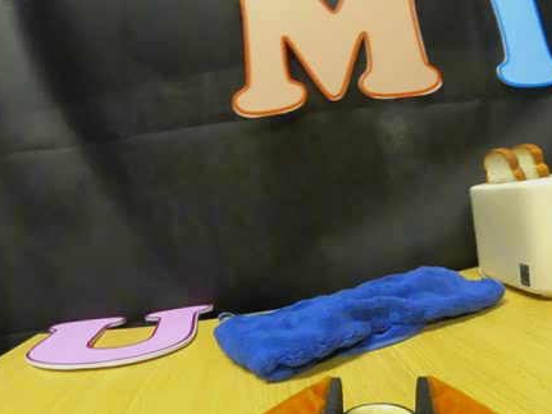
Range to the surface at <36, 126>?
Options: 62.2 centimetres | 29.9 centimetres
62.2 centimetres
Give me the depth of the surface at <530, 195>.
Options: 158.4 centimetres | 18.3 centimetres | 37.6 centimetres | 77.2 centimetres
37.6 centimetres
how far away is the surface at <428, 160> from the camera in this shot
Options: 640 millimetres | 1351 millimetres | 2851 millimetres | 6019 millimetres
640 millimetres
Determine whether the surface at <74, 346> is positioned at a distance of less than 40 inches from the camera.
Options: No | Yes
Yes
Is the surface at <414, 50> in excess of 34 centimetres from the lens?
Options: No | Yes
Yes
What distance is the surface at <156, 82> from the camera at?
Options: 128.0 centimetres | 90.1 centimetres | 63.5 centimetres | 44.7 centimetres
63.5 centimetres
